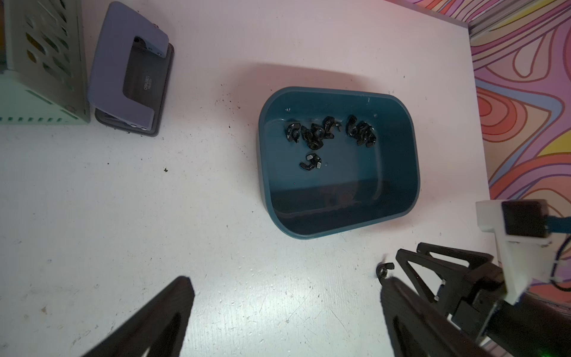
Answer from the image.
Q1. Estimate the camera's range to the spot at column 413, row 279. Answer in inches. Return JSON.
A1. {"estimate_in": 10.6}

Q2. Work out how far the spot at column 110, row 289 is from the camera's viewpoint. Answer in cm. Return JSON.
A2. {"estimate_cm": 20.8}

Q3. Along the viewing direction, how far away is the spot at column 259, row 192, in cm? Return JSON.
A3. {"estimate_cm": 27.3}

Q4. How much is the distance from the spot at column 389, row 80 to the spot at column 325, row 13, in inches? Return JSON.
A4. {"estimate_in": 6.5}

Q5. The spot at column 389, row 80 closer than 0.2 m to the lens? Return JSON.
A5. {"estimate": false}

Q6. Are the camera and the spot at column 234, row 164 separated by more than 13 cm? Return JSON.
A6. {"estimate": true}

